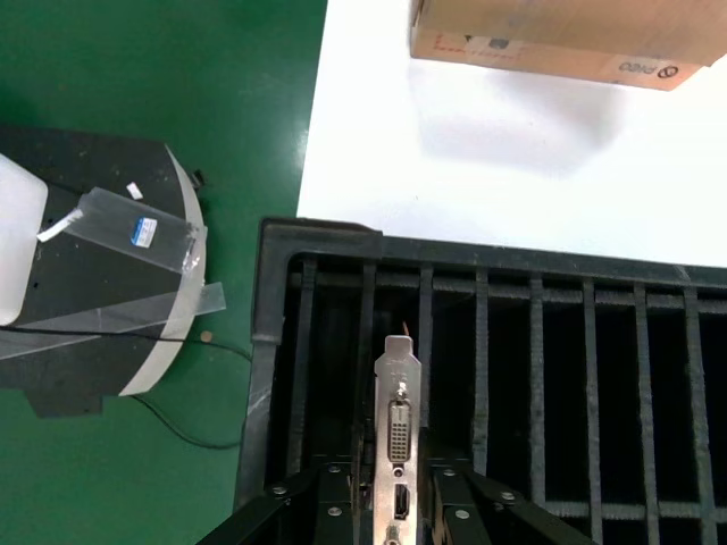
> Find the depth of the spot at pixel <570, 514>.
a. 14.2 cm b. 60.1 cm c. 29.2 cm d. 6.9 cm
c.
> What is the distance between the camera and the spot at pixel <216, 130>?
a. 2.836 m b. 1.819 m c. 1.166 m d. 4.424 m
c.
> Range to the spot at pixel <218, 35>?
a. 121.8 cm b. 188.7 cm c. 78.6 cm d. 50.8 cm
a.
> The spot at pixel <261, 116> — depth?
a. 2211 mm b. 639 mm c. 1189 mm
c.
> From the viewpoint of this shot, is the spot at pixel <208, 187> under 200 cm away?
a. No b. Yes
b.
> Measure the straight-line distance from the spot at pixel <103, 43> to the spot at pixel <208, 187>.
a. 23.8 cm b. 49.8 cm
b.
